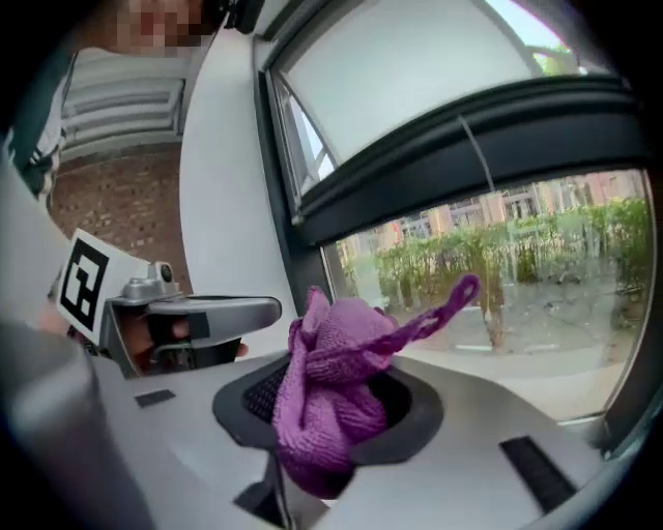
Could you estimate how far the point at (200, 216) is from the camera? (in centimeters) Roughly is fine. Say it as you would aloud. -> Thirty centimetres.
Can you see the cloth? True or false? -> True.
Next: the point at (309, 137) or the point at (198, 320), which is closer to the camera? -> The point at (198, 320).
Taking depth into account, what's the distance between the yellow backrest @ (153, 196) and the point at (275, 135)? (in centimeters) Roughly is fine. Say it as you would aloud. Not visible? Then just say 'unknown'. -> unknown
